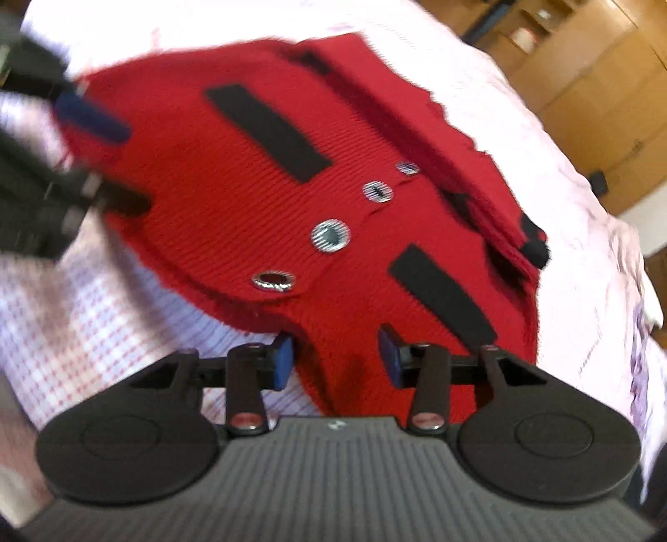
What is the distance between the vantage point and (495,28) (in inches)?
83.10

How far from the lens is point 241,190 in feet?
0.610

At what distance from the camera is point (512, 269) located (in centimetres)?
29.1

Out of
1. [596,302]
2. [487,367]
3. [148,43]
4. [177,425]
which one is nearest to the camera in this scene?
[177,425]

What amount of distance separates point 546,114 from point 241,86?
9.195 ft

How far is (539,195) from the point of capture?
50.1cm

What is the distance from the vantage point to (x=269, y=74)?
10.28 inches

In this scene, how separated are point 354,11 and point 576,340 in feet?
2.558

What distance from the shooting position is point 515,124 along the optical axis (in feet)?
2.311

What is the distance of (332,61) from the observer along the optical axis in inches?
11.55

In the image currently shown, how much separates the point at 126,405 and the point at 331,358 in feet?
0.353

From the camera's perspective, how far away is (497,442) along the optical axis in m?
0.047

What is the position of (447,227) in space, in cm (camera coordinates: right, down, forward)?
(10.0, -3.1, 27.2)

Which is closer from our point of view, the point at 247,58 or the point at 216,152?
the point at 216,152

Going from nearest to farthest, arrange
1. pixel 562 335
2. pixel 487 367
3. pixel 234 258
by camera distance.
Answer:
pixel 487 367 → pixel 234 258 → pixel 562 335

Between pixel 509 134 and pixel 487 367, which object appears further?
pixel 509 134

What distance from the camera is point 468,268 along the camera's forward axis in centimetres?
26.0

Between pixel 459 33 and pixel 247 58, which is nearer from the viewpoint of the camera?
pixel 247 58

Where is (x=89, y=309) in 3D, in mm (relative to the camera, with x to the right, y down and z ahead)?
(-119, 23, 115)

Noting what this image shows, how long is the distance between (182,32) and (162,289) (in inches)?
12.21

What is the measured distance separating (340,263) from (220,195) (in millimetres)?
85

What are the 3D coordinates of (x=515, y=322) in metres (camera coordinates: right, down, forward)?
(0.171, 0.058, 0.261)

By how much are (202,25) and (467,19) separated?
3150 mm
